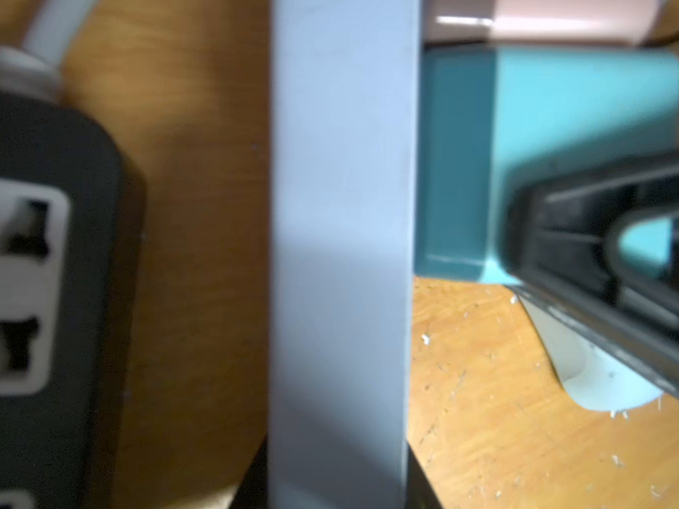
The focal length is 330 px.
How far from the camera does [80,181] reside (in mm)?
58

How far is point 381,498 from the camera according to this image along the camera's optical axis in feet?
0.210

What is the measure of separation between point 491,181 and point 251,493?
0.077 metres

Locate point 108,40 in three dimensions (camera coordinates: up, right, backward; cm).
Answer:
(5.1, -5.9, -8.2)

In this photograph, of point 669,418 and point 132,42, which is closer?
point 132,42

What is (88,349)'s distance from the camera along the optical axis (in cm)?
5.9

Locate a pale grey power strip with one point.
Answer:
(338, 209)

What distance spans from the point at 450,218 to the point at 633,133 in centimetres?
3.5

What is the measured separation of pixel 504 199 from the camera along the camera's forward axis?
2.49 inches

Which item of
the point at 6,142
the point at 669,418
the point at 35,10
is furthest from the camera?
the point at 669,418

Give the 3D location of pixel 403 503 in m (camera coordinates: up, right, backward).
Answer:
(-0.045, 0.012, -0.065)

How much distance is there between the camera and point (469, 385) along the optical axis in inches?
5.41

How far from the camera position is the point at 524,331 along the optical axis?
0.491ft

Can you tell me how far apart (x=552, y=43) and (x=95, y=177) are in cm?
8.9

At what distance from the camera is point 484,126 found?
0.205ft

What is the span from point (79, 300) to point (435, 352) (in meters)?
0.113

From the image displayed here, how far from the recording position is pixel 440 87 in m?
0.064
